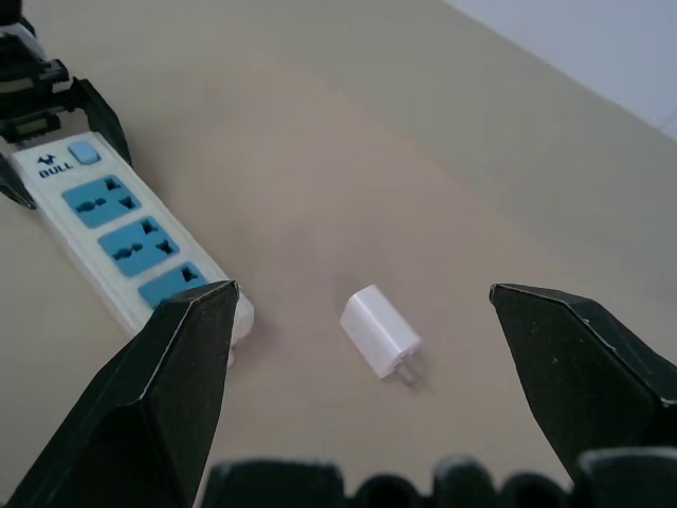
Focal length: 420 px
> How much distance lies between the blue switch seen at (86, 153) and the white charger seen at (377, 328), point to point?
8.5 inches
> How much does the white charger measure along its longest side?
2.6 inches
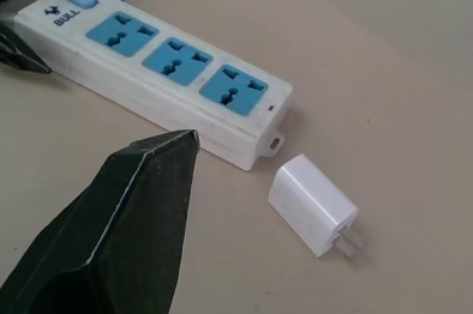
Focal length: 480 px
> How much distance lies between the power strip seen at (97, 40) and the white charger seen at (316, 207), point to point?
6.5 inches
> How much does the power strip measure along its longest side?
6.9 inches
